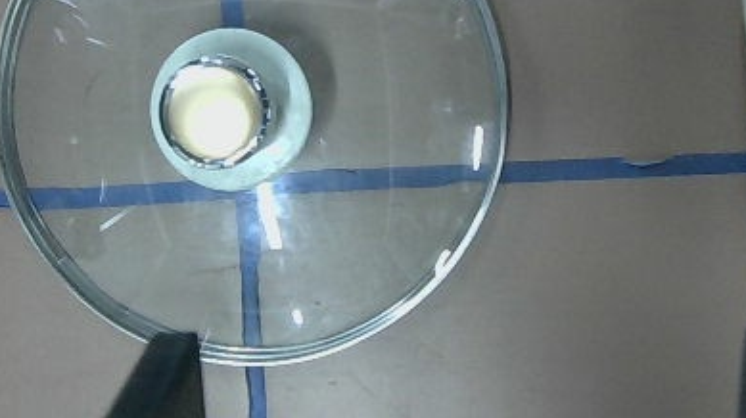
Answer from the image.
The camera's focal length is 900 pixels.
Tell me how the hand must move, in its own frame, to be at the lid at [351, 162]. left: 42 mm, down: 24 mm, forward: 254 mm
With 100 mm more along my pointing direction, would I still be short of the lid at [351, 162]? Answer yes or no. yes
